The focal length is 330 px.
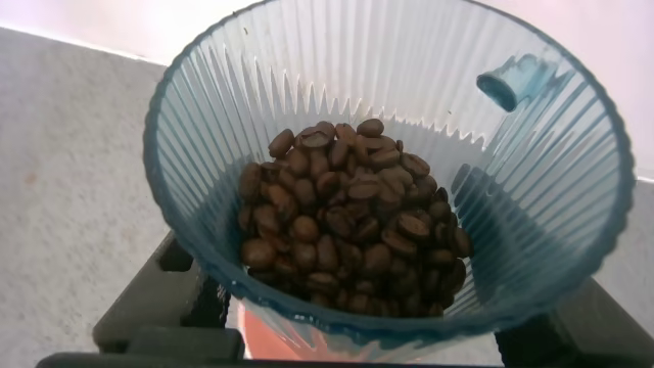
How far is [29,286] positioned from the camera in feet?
1.041

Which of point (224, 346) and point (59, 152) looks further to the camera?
point (59, 152)

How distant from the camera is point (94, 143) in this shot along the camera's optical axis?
1.298ft

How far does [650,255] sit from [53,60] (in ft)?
2.736

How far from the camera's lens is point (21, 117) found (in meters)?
0.398

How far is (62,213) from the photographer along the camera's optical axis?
35.3cm

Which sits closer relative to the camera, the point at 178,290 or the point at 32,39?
the point at 178,290

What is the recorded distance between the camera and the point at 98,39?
44.3 cm

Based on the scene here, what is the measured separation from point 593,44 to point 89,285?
0.561 metres

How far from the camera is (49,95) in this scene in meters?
0.417

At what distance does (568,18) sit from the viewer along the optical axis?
12.47 inches

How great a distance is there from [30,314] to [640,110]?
0.688m

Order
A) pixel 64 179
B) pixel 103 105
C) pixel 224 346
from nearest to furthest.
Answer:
pixel 224 346 → pixel 64 179 → pixel 103 105

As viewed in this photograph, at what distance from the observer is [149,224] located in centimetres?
36.0

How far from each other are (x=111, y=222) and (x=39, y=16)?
305 millimetres

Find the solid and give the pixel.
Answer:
(347, 221)

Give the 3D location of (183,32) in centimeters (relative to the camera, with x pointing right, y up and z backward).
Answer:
(-17.6, 19.4, -41.0)

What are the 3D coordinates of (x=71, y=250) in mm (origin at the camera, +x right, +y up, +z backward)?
(-261, -65, -337)
